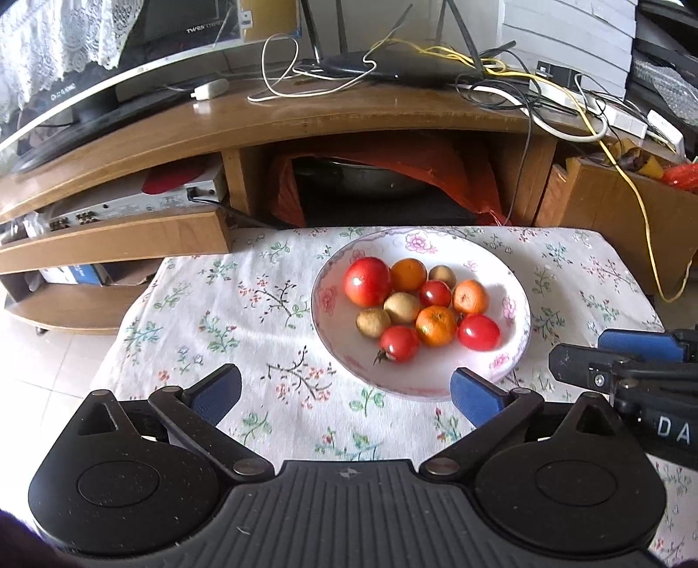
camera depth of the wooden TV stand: 0.284 m
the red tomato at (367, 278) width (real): 0.039 m
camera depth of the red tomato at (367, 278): 0.261 m
